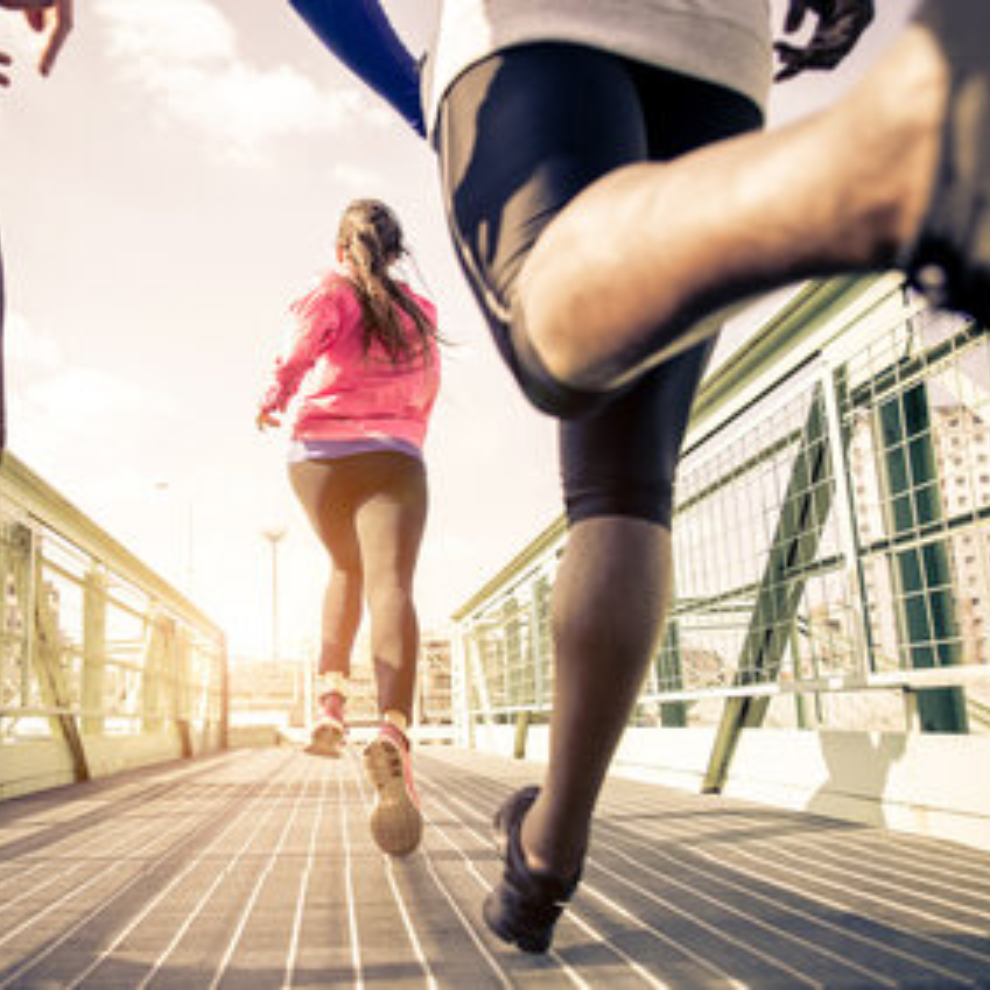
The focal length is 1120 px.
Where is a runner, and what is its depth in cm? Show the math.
Location: (365, 488)
Edges: (358, 201), (386, 851)
Apparent size = sqrt((386 - 358)^2 + (851 - 201)^2) = 651 px
Physical size: about 163.9 cm
Depth = focal length * physical size / apparent size = 1120 * 163.9 / 651 = 282.0 cm
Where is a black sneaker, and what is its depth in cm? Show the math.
Location: (522, 886)
Edges: (515, 792), (529, 949)
Apparent size = sqrt((529 - 515)^2 + (949 - 792)^2) = 158 px
Physical size: about 19.0 cm
Depth = focal length * physical size / apparent size = 1120 * 19.0 / 158 = 134.7 cm
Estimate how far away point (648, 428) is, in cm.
136.9
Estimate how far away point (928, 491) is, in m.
2.641
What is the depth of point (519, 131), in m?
1.054
